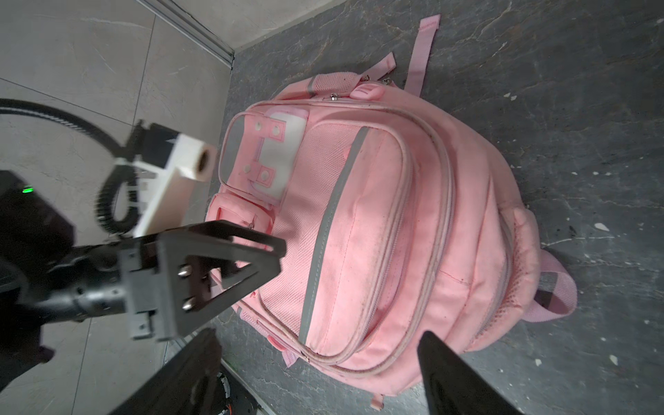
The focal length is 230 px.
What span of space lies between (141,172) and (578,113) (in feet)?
1.336

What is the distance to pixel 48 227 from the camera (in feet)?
0.556

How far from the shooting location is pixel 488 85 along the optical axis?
27.9cm

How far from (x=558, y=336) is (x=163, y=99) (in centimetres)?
83.3

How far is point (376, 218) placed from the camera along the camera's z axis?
174mm

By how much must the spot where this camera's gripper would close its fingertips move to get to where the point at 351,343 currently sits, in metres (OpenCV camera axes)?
(0.028, 0.052, 0.093)

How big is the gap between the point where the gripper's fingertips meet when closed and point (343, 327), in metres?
0.109

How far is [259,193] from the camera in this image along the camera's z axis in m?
0.321

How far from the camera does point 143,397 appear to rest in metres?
0.063

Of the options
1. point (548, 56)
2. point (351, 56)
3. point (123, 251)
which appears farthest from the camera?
point (351, 56)

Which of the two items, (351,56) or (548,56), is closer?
(548,56)

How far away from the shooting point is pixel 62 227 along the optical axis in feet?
0.594

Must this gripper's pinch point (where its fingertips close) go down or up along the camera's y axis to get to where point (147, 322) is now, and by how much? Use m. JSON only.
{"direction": "down", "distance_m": 0.019}

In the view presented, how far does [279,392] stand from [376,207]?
396mm

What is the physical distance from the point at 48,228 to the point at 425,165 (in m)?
0.286

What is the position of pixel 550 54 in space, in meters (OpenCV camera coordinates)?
(0.248, -0.153, 0.249)

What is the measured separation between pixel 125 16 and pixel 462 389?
0.816 metres

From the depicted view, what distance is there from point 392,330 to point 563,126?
0.846ft

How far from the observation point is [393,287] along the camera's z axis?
0.604 feet

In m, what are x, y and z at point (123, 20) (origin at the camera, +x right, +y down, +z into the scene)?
(-0.444, -0.403, 0.532)

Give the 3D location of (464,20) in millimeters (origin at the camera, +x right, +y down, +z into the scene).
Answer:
(192, -231, 305)

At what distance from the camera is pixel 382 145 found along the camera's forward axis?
0.620 ft

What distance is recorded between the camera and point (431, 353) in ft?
0.276

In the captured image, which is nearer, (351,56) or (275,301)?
(275,301)

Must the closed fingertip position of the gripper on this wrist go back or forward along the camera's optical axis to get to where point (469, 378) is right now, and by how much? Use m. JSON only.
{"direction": "back", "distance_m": 0.029}

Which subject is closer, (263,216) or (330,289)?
(330,289)

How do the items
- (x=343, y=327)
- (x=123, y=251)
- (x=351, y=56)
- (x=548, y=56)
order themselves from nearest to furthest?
(x=123, y=251)
(x=343, y=327)
(x=548, y=56)
(x=351, y=56)
